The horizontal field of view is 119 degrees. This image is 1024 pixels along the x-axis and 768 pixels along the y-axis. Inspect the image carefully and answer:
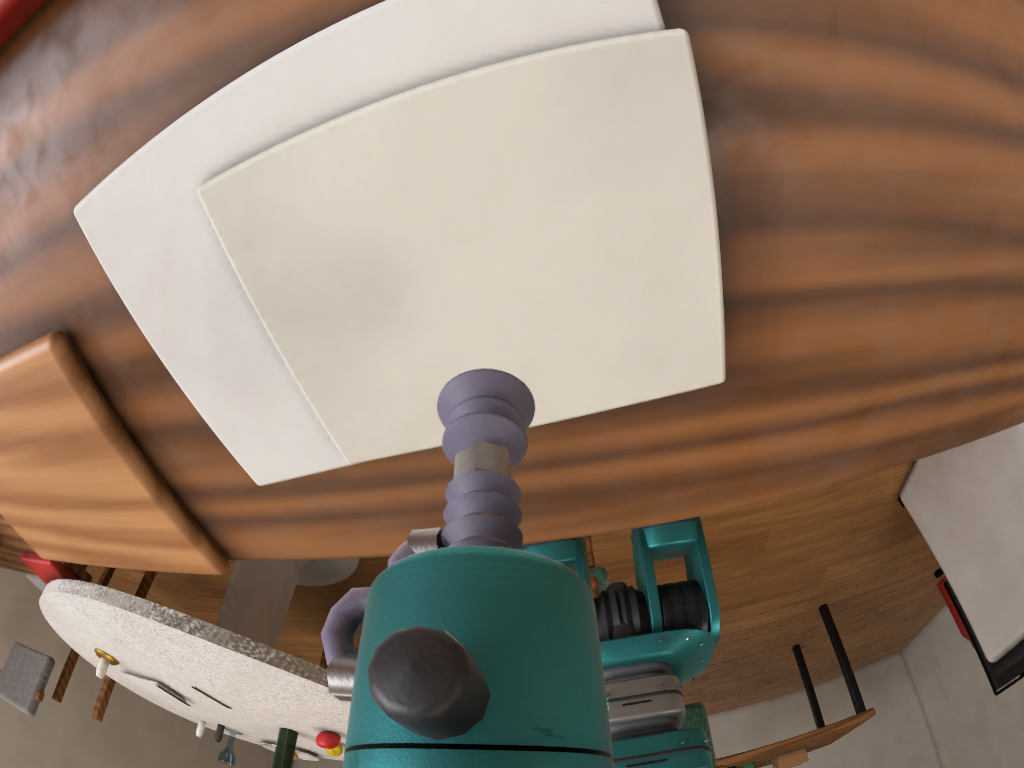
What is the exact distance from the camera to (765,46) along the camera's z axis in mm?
149

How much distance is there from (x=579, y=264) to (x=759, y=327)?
0.110m

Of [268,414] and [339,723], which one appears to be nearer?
[268,414]

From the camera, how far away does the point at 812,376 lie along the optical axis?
0.248 metres

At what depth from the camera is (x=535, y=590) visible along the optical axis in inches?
2.56

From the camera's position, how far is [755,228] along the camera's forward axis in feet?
0.650

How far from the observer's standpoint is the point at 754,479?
297 millimetres

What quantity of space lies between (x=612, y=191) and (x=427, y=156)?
0.069m

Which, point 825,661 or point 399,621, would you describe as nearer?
point 399,621

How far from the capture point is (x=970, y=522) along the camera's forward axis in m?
1.235

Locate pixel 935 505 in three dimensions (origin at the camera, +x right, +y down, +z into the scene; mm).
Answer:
(1764, 506, 1465)

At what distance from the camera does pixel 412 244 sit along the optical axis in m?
0.181

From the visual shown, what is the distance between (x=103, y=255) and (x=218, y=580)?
2.523m

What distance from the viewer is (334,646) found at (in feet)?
0.244

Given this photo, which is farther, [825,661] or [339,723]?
[825,661]

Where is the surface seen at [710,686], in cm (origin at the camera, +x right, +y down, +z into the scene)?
(153.0, 233.2, 307.5)

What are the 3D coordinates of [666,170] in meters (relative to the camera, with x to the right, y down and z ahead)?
(0.057, -0.079, 0.164)

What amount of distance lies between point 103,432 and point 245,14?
0.874ft

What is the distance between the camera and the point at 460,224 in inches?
6.97

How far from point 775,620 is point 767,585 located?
0.556 metres

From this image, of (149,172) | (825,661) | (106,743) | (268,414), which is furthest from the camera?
(825,661)

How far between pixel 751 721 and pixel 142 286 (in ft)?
17.147

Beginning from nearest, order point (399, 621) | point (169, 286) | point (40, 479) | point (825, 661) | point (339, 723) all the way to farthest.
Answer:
1. point (399, 621)
2. point (169, 286)
3. point (40, 479)
4. point (339, 723)
5. point (825, 661)
